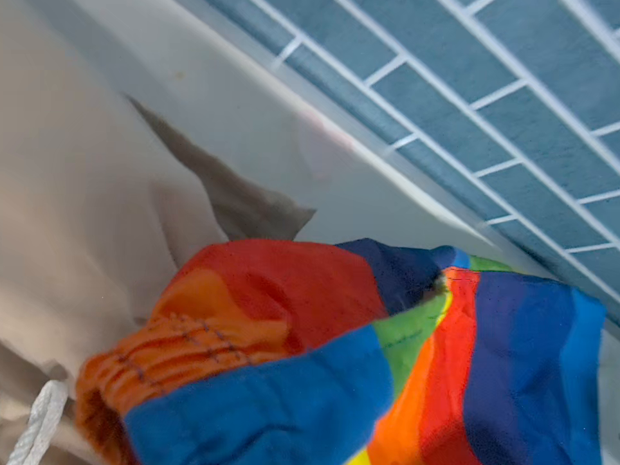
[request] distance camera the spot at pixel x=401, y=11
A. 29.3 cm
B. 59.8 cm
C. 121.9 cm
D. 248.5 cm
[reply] A.
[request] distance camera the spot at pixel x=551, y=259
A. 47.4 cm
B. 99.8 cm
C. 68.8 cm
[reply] A.
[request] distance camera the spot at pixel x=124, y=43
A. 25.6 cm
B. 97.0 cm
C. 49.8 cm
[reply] A.
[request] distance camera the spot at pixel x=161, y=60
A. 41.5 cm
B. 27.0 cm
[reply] B.
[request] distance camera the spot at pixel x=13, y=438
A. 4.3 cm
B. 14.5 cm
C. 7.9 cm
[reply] B.
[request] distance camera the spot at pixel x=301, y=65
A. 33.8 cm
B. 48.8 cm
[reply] A.
